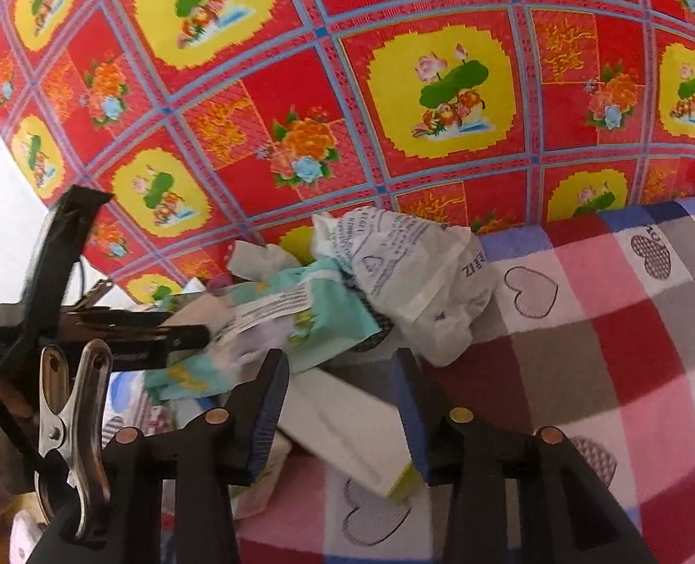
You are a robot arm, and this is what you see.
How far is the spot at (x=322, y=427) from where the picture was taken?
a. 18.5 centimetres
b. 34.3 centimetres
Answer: a
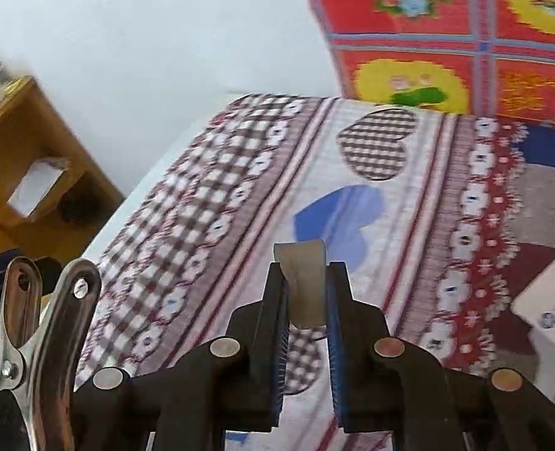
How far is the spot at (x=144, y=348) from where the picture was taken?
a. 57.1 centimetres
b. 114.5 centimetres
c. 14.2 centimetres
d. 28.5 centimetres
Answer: d
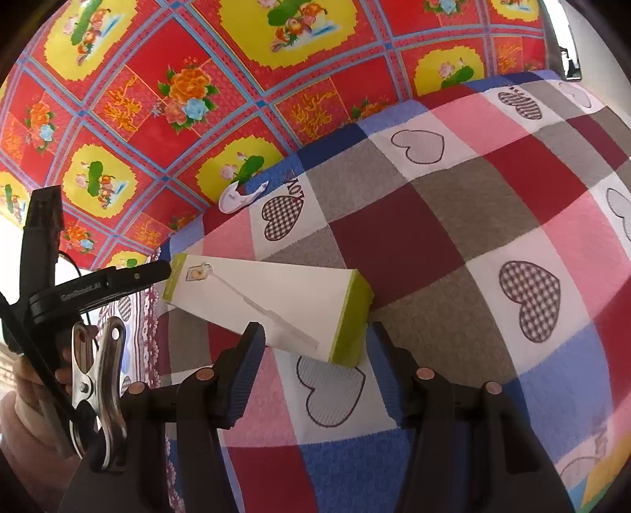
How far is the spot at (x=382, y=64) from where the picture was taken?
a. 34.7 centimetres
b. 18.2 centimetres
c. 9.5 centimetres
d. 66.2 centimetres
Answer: b
